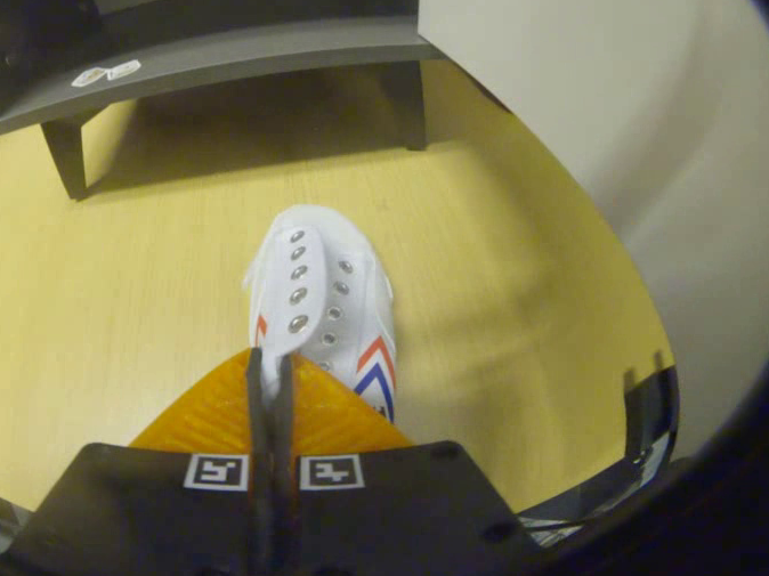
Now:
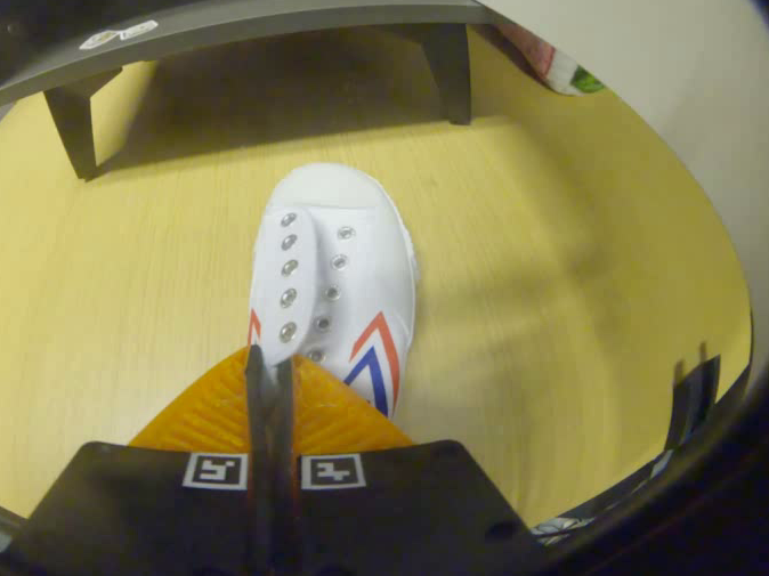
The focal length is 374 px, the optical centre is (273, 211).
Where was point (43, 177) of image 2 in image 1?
[37, 196]
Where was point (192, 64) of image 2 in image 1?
[173, 96]
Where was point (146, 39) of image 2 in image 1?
[132, 81]
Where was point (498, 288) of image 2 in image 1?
[446, 301]
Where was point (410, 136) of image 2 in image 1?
[372, 163]
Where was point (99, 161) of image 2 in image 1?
[89, 183]
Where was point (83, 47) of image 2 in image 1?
[75, 84]
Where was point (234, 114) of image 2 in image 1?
[212, 142]
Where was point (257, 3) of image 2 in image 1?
[231, 45]
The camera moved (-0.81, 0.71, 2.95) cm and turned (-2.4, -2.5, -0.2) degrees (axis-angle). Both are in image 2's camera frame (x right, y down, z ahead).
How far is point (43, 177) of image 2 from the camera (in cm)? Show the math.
In image 1: (37, 196)
Lens distortion: too large to triangulate
Depth ≈ 31.5 cm
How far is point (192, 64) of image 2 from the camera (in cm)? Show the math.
In image 1: (173, 96)
Lens distortion: too large to triangulate
Depth ≈ 38.3 cm
